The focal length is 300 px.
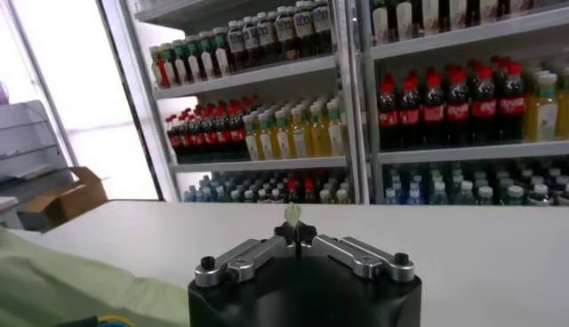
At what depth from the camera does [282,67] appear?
3.556ft

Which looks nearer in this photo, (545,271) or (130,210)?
(545,271)

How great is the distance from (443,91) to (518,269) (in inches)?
29.72

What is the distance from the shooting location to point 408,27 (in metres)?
0.930

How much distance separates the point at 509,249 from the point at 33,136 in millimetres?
3604

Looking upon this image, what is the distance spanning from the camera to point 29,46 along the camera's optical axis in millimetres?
2518

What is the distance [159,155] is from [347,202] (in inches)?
67.38

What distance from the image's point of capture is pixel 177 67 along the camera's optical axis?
4.247 feet

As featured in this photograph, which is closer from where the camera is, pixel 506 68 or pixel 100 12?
pixel 506 68

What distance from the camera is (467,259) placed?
38.5cm

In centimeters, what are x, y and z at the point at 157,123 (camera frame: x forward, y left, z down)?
(222.0, 98.3, -32.5)

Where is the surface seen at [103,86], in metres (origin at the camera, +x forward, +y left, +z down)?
(2.360, 1.488, -0.648)

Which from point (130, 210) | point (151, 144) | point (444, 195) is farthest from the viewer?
point (151, 144)

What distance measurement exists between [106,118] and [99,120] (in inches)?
3.85

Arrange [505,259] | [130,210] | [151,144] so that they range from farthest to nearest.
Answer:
[151,144], [130,210], [505,259]

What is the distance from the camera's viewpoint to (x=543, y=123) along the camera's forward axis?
846 millimetres

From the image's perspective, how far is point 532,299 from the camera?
31.4 cm

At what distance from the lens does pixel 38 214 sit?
230.0cm

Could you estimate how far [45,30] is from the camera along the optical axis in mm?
2386

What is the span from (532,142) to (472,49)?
1.454ft

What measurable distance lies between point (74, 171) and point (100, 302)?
307.4 cm

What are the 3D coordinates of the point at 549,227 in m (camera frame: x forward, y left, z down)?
(0.410, -0.368, 0.086)

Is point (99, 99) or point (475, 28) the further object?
point (99, 99)
